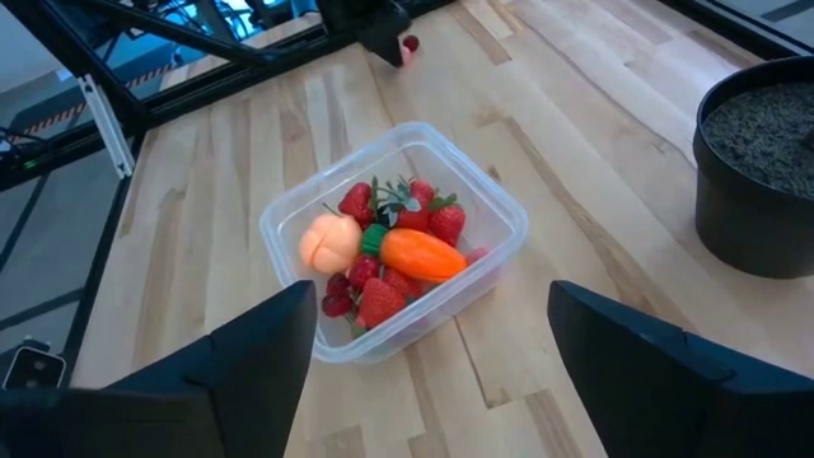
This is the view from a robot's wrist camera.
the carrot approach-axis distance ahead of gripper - 0.198 metres
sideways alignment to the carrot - left: 0.007 metres
